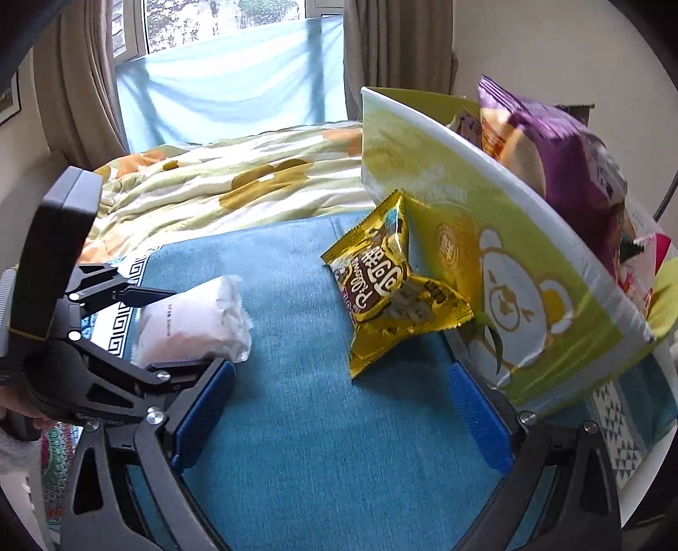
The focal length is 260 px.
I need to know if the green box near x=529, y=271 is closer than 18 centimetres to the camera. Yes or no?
yes

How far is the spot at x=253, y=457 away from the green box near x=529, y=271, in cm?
17.9 centimetres

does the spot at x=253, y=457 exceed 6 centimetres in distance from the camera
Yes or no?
yes

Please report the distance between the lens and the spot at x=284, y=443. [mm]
139 millimetres

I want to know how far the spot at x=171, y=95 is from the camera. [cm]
82.3 centimetres

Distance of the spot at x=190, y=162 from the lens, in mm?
737 millimetres

